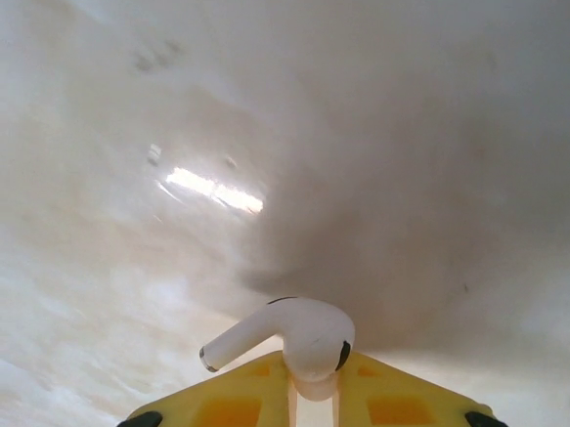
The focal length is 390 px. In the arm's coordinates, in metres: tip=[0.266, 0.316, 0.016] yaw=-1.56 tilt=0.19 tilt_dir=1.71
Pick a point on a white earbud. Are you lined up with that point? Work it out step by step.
White earbud: at (304, 337)
Going straight down, the gripper lands at: (315, 371)
Offset right in the picture ≈ -0.002 m
Offset up in the picture ≈ 0.015 m
Picture right, in the arm's axes = (cos(yaw), sin(yaw)) = (cos(-1.56), sin(-1.56)) = (0.011, -1.000)
Picture up, in the arm's axes = (-sin(yaw), cos(yaw)) = (1.000, 0.011)
Move = offset right · picture right + offset up · picture up = -0.002 · (0.011, -1.000) + 0.015 · (1.000, 0.011) = (0.015, 0.002) m
New position = tip + move = (0.266, 0.316) + (0.015, 0.002) = (0.281, 0.318) m
Length of the move = √(0.015² + 0.002²) = 0.015 m
Lined up (within 0.02 m)? 0.015 < 0.02, so yes
